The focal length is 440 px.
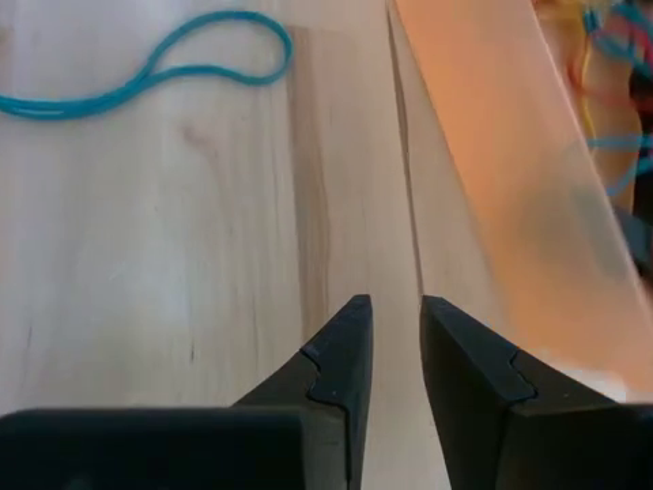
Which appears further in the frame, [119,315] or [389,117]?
[389,117]

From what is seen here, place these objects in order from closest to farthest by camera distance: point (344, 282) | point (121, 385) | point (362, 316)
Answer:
point (362, 316), point (121, 385), point (344, 282)

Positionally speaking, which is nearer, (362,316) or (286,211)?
(362,316)

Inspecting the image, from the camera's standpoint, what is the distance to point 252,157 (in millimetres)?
160

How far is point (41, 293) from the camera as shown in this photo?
13.8 centimetres

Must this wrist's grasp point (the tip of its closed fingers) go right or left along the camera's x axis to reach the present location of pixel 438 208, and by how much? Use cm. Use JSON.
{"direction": "right", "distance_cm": 2.5}

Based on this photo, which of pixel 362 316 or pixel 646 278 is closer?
pixel 362 316

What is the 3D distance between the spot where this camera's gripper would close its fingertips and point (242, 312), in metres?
0.06

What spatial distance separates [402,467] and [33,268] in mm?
132

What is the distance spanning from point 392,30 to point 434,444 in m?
0.16

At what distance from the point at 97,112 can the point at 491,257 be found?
150 mm

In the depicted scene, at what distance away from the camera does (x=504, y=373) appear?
0.07 metres

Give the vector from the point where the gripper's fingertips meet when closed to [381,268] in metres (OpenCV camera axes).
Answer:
(0.001, -0.009, 0.054)

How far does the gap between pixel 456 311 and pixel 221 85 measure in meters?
0.12

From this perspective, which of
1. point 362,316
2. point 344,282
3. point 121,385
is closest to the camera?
point 362,316

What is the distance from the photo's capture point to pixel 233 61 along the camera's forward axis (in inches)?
6.51

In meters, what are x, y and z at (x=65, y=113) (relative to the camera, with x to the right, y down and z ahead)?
(-0.083, -0.042, 0.149)

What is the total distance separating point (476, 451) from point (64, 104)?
15.3 centimetres

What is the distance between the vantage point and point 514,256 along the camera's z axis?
0.17 m

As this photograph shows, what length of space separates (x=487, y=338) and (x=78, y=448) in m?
0.07

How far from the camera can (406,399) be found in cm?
15.4

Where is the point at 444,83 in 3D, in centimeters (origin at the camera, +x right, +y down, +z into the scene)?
(5.0, -6.8, 18.2)

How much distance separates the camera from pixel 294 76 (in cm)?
17.0

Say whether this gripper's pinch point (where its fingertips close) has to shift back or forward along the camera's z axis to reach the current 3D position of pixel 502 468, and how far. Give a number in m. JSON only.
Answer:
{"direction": "back", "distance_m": 0.046}

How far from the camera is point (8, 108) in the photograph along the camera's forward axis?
145mm

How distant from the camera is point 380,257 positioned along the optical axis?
16.2 centimetres

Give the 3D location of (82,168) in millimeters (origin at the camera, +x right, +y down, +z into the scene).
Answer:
(-77, -25, 147)
